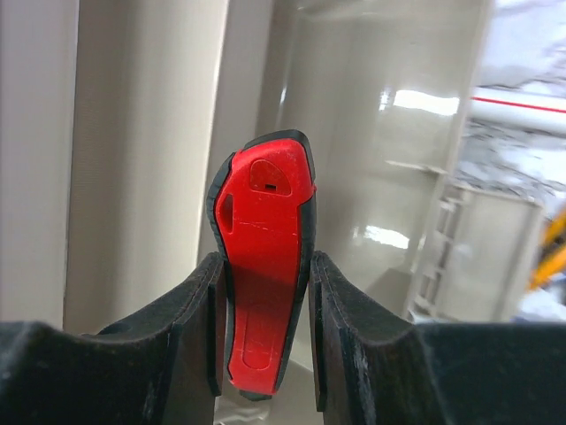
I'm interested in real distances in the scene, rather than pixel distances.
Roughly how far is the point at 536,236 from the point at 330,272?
0.483ft

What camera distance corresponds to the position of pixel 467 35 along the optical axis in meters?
0.280

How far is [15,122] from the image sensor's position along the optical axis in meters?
0.217

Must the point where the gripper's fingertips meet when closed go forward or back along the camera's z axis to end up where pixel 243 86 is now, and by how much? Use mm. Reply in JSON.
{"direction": "forward", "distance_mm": 72}

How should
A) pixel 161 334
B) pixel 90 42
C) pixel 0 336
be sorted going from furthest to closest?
pixel 90 42, pixel 161 334, pixel 0 336

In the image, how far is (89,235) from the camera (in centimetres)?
28.6

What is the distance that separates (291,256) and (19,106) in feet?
0.691

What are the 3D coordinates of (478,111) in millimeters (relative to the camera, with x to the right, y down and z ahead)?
(161, -86, 286)

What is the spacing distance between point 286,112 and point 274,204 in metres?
0.271

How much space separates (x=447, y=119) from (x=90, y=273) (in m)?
0.333

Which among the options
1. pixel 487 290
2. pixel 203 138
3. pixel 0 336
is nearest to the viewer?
pixel 0 336

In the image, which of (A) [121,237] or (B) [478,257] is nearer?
(B) [478,257]

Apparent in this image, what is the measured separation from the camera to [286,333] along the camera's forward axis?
151 millimetres

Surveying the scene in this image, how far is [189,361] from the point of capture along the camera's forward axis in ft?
0.251

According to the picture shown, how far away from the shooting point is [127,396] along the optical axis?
0.179 ft

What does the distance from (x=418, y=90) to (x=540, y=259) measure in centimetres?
16.9

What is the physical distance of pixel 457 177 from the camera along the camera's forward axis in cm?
31.4

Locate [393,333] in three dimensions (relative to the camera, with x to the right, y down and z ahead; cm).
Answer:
(2.0, 2.3, 6.6)

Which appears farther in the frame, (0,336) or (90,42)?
(90,42)

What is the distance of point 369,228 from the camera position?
0.354 m

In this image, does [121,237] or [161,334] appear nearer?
[161,334]

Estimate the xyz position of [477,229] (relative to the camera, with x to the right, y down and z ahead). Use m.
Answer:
(0.116, 0.009, 0.209)

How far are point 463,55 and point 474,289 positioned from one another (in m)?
0.193

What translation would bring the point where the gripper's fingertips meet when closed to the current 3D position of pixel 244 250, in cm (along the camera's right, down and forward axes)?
(-0.9, -0.7, -2.1)

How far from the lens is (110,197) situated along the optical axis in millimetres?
294

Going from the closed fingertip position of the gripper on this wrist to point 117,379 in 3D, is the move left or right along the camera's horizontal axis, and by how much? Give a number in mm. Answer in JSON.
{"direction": "left", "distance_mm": 19}

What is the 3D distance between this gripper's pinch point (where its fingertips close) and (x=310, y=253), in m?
0.027
